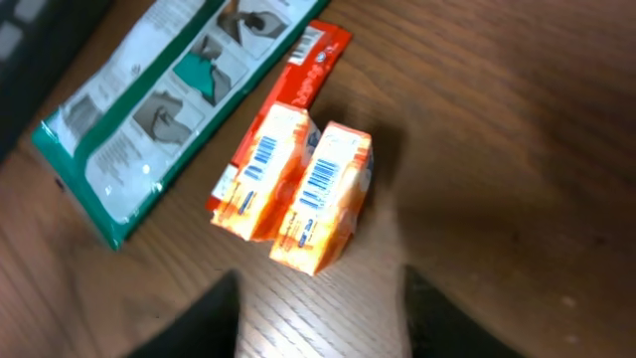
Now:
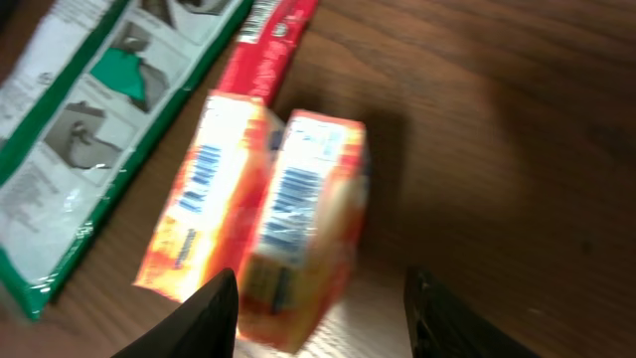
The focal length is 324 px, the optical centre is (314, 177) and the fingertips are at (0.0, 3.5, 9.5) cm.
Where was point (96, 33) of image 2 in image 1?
[179, 40]
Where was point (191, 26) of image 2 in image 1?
[253, 44]
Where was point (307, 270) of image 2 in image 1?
[324, 223]
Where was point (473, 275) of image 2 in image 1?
[435, 249]
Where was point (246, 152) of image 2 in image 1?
[293, 145]
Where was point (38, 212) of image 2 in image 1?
[125, 170]
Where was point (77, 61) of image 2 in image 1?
[162, 59]
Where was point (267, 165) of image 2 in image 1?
[305, 155]
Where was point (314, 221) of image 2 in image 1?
[333, 193]
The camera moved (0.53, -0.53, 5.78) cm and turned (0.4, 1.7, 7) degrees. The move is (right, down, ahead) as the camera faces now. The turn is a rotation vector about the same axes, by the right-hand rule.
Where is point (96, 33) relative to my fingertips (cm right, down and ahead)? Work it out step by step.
In image 1: (179, 40)
Lens distortion: small
Corrected for the turn = (179, 40) rotated by (-0.4, -1.7, -7) degrees = (152, 59)
Disparity in x = 152 − 96 = 56 px
Pixels from centre = 152 − 314 = -162 px
Depth = (focal length × move right − pixels from centre × move ahead) / disparity = (324 × 0.53 − (-162) × 5.78) / 56 = (171.72 − (-936.36)) / 56 = 1108.08 / 56 = 19.8 cm
Right of the camera ≈ -13.5 cm
Down from the camera ≈ -8.9 cm
From the fingertips = (right, down, depth) − fingertips = (-13.5, -8.9, 19.8) − (0.0, 3.5, 9.5) = (-13.5, -12.4, 10.3) cm
Between the fingers? no
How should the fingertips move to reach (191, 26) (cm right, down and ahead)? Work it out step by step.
In image 1: (253, 44)
Lens distortion: small
Corrected for the turn = (253, 44) rotated by (-0.4, -1.7, -7) degrees = (227, 55)
Disparity in x = 227 − 191 = 36 px
Pixels from centre = 227 − 314 = -87 px
Depth = (focal length × move right − pixels from centre × move ahead) / disparity = (324 × 0.53 − (-87) × 5.78) / 36 = (171.72 − (-502.86)) / 36 = 674.58 / 36 = 18.7 cm
Right of the camera ≈ -7.3 cm
Down from the camera ≈ -8.9 cm
From the fingertips = (right, down, depth) − fingertips = (-7.3, -8.9, 18.7) − (0.0, 3.5, 9.5) = (-7.3, -12.4, 9.2) cm
Between the fingers? no
